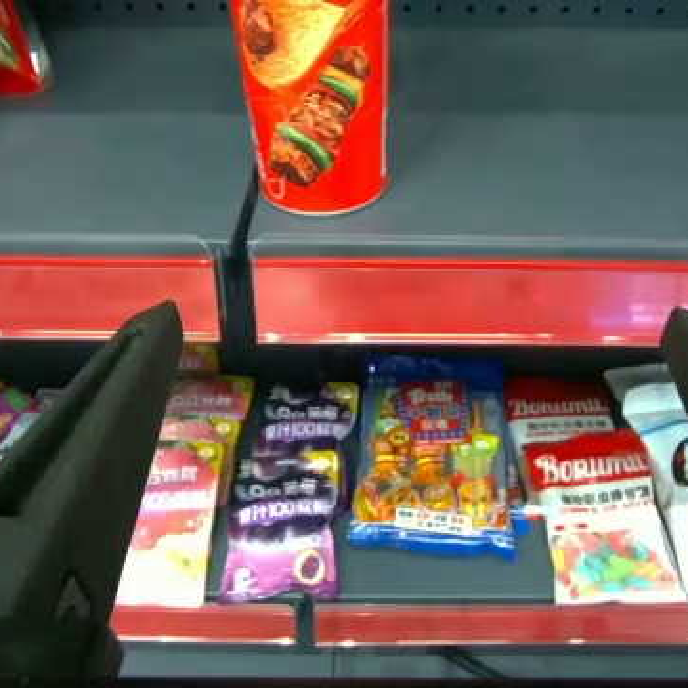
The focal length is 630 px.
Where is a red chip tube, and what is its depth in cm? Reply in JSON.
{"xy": [310, 96], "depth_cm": 26.4}
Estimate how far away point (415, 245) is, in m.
0.29
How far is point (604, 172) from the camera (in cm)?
33.5
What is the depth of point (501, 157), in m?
0.34
